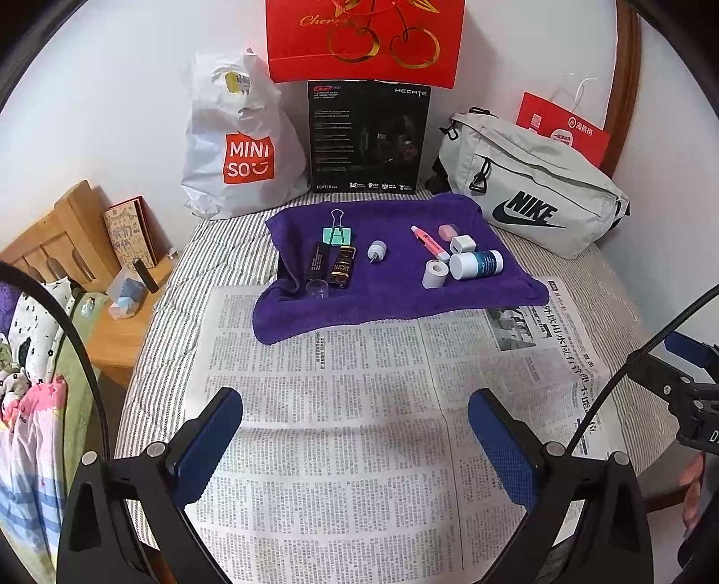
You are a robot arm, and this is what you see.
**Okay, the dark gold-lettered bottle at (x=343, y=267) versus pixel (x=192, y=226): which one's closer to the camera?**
the dark gold-lettered bottle at (x=343, y=267)

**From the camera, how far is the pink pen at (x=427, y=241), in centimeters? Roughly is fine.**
40 centimeters

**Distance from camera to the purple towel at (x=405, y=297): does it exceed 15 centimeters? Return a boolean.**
true

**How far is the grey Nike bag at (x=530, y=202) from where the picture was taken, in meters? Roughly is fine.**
0.39 meters

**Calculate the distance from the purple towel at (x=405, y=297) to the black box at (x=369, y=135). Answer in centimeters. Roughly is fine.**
32 centimeters

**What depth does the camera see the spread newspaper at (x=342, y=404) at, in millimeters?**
260 millimeters

